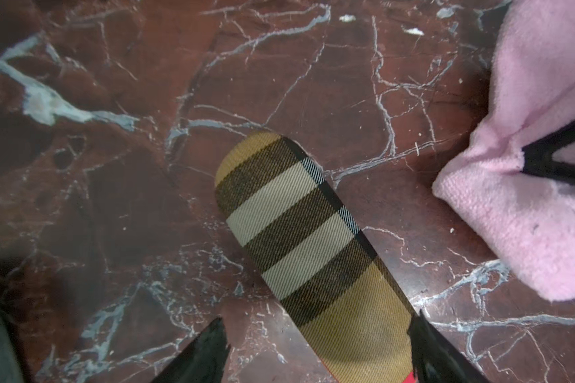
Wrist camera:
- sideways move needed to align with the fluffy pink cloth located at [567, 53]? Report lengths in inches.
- Roughly 5.9 in right for the fluffy pink cloth located at [567, 53].
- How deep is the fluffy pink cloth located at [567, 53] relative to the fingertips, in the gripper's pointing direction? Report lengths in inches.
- Roughly 3.7 in.
